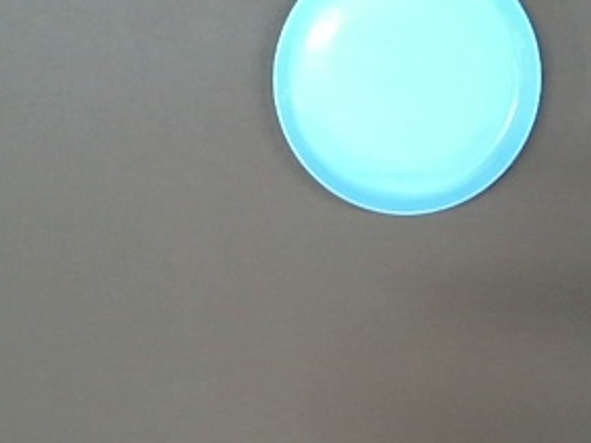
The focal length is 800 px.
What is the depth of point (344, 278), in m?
0.603
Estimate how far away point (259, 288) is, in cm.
60.6
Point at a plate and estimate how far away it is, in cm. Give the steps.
Pixel: (406, 52)
Endpoints: (275, 78), (540, 78)
Size in pixels = 540 - 275 = 265 px
Physical size ≈ 18.3 cm
Depth = focal length × physical size / size in pixels = 800 × 18.3 / 265 = 55.2 cm
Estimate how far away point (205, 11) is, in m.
0.563
